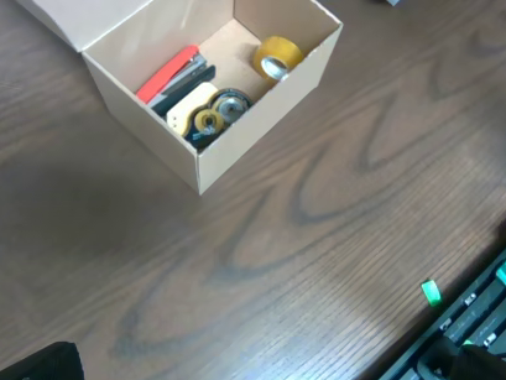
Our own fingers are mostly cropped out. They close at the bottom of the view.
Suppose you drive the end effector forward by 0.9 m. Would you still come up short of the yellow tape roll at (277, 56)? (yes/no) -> No
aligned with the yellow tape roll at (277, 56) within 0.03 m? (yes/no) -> No
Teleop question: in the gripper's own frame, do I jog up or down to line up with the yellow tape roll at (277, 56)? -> Up
